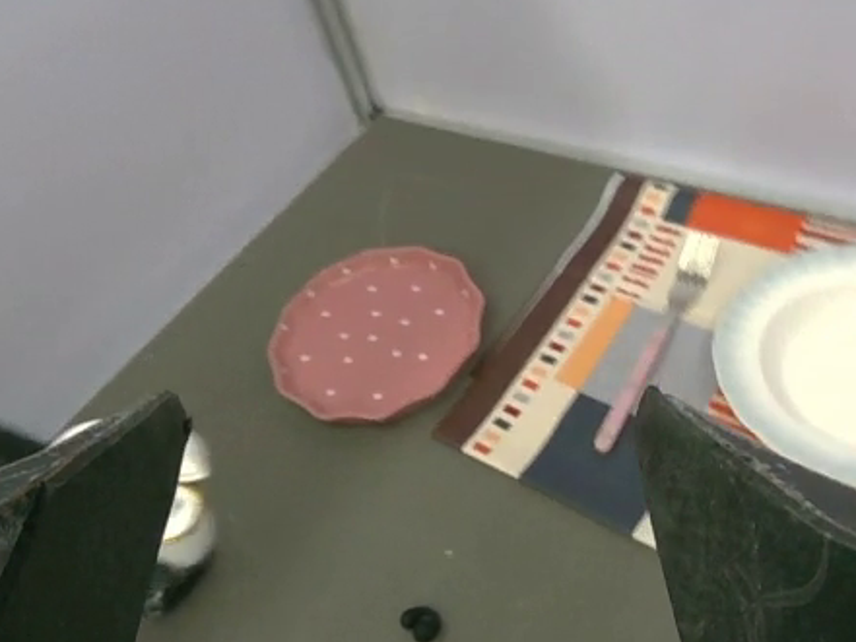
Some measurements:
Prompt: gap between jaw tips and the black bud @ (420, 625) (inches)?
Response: 16 inches

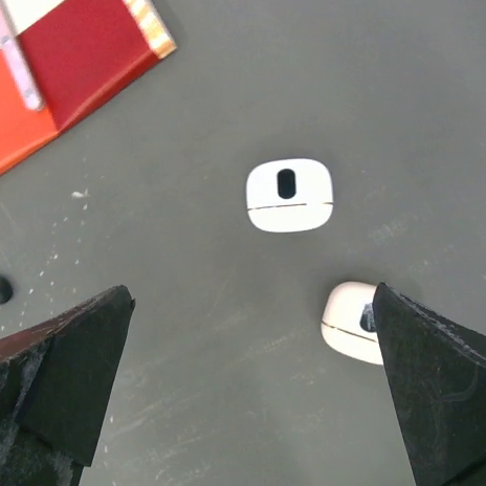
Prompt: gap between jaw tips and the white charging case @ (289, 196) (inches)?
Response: 4 inches

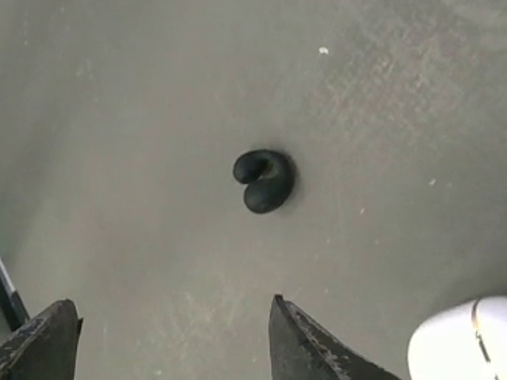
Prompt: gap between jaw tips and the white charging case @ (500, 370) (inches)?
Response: 4 inches

